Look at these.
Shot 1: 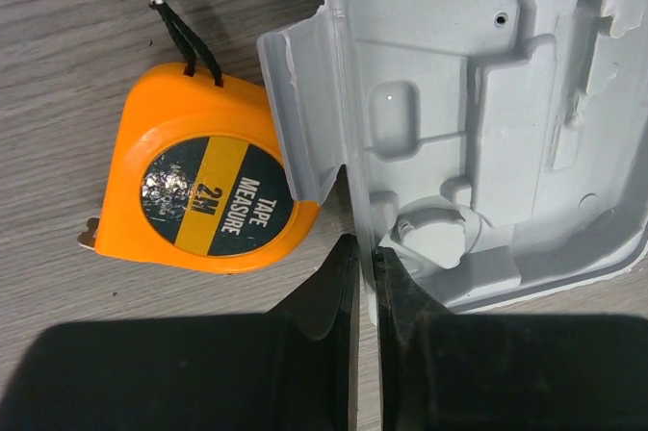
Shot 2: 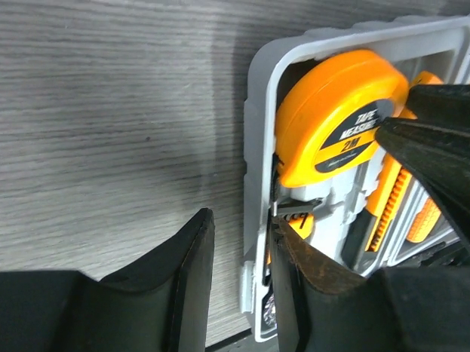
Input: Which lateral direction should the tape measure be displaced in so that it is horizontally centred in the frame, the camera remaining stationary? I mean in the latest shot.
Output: left
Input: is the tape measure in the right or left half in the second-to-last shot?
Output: left
